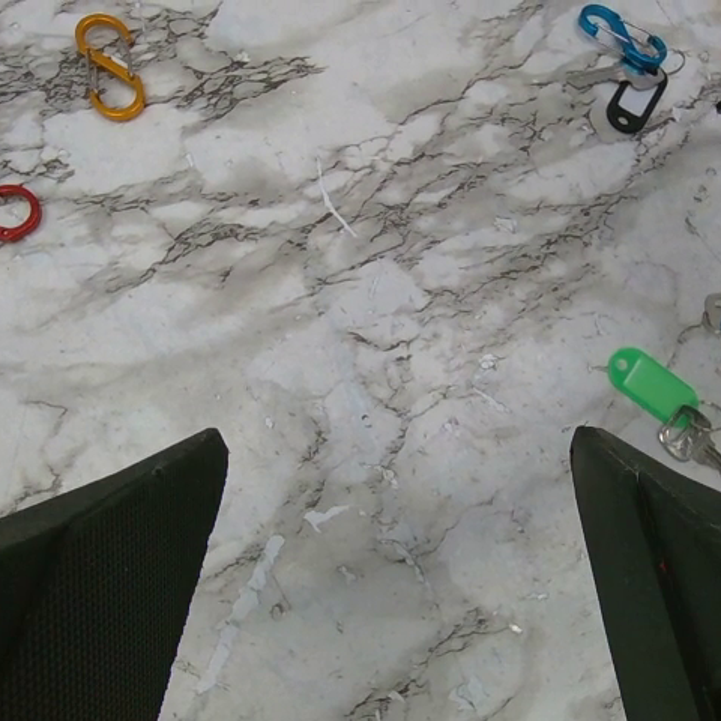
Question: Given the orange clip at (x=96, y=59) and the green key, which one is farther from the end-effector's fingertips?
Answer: the orange clip

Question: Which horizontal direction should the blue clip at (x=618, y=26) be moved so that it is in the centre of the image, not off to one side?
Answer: left

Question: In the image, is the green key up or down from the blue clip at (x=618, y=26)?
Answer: down

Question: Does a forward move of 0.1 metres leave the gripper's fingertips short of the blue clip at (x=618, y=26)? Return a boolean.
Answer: true

